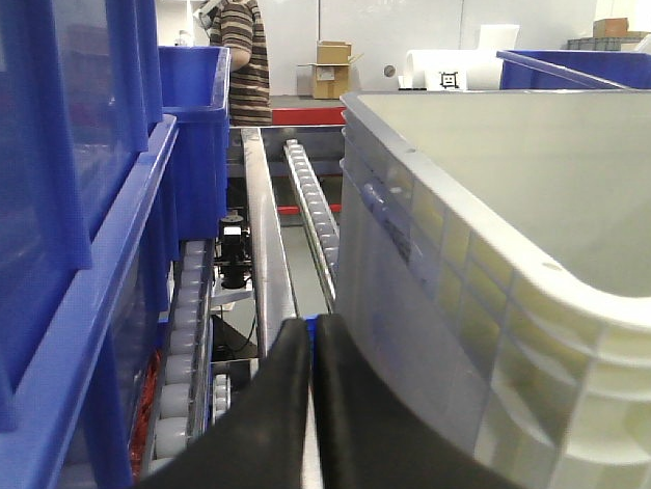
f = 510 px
The depth at the spot at 200,343 is 18.4 in.
From where the picture was taken, the spot at 22,236 is about 7.8 in away.
Along the camera's viewing axis, the spot at 347,276 is 17.2 in out.
The spot at 590,419 sits 6.6 in from the camera.
A string stretched from the spot at 22,236 to the spot at 466,400 would measure 7.5 in.
A straight line from the spot at 347,276 to the spot at 590,419 would be 11.0 in long.
